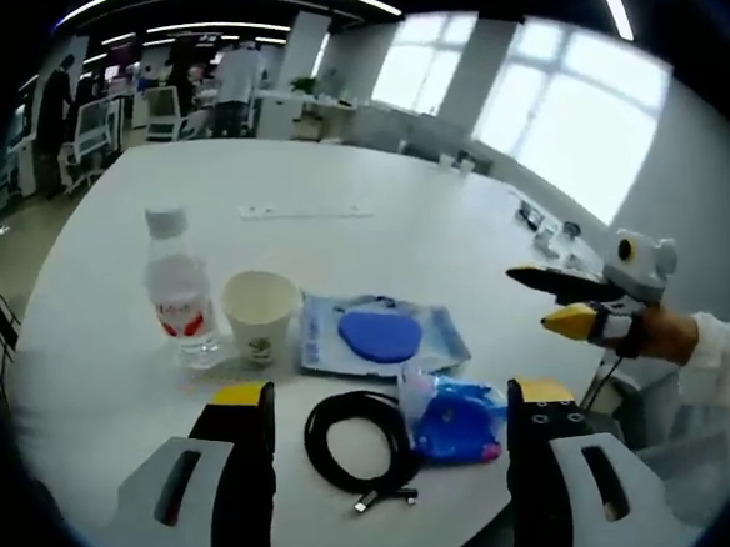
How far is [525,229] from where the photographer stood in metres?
0.921

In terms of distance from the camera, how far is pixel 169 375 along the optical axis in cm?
20.6

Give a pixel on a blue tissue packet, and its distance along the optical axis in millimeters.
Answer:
(459, 416), 235 millimeters

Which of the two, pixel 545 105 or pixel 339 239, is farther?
pixel 545 105

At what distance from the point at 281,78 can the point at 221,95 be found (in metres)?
3.053

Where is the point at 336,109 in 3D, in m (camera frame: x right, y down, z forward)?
(-0.425, -2.280, 3.174)

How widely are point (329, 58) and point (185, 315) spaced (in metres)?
6.188

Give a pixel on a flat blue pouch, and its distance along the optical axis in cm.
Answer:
[379,336], 31.9 cm

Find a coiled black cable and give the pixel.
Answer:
(351, 428)

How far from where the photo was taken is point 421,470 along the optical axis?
20.7 cm

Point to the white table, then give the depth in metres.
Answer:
[394, 220], 0.604 metres

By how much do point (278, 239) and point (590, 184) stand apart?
8.018 ft

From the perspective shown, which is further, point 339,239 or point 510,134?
point 510,134

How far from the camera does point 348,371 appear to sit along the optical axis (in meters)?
0.269

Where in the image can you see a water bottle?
(176, 291)

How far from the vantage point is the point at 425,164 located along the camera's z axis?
1.215 m

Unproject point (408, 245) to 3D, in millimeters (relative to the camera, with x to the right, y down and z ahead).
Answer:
(87, -57, 531)

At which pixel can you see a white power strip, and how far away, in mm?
(306,211), 529 mm

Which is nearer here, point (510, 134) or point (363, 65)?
point (510, 134)

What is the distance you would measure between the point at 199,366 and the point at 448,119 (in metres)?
3.318

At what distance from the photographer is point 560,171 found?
5.795 feet

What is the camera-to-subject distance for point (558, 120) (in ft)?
5.403

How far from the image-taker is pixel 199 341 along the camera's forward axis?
7.79 inches
